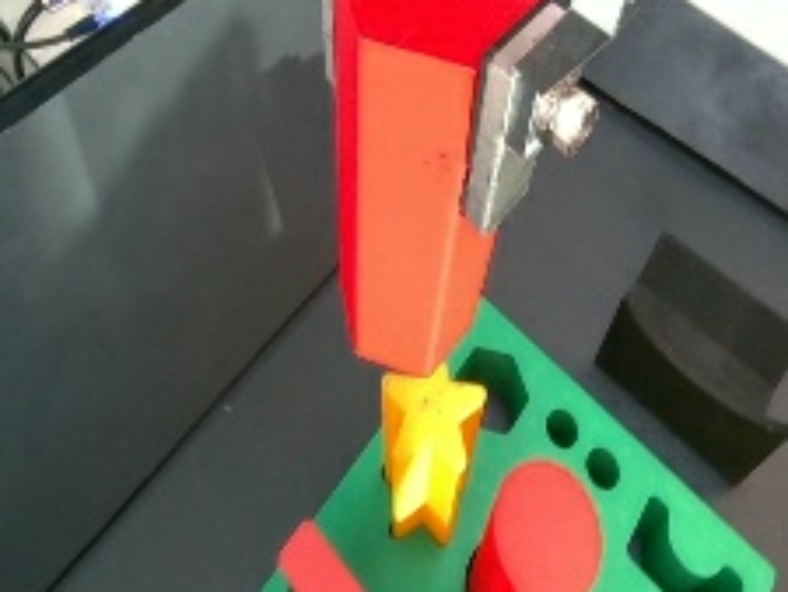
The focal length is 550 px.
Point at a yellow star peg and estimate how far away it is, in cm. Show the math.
Location: (432, 425)
Opposite edges: (386, 455), (471, 455)
Apparent size = 471 - 386 = 85 px
Real size: about 4.1 cm
Distance = focal length * real size / apparent size = 550 * 4.1 / 85 = 26.5 cm
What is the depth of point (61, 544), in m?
0.38
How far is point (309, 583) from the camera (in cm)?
28.6
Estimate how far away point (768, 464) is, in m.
0.41
